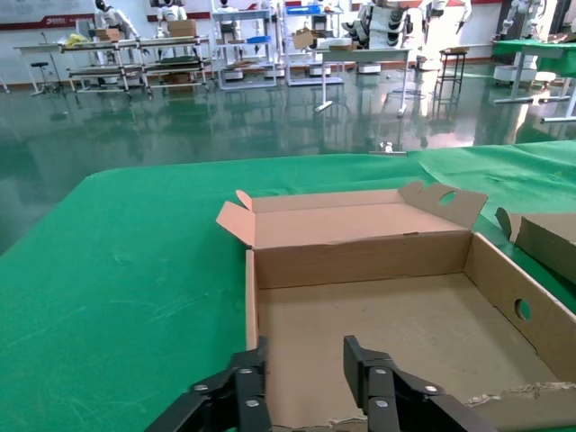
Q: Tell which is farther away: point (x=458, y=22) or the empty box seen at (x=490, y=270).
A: Point (x=458, y=22) is farther.
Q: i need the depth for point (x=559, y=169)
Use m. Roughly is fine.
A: Somewhere near 0.64m.
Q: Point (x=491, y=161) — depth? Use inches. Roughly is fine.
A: 27in or so.
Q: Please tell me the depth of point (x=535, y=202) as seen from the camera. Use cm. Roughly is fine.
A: Its depth is about 54cm.
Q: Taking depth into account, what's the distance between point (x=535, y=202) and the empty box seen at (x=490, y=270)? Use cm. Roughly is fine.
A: About 27cm.
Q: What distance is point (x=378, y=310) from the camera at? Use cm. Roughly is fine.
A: 35cm from the camera.
